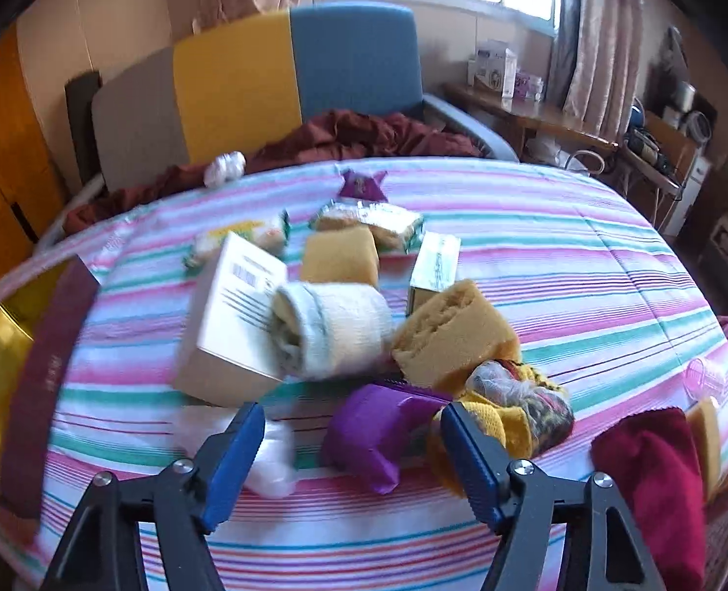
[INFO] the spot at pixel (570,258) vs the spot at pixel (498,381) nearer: The spot at pixel (498,381)
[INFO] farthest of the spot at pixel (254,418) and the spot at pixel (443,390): The spot at pixel (443,390)
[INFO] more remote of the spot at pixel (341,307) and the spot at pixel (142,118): The spot at pixel (142,118)
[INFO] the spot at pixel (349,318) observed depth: 16.0 centimeters
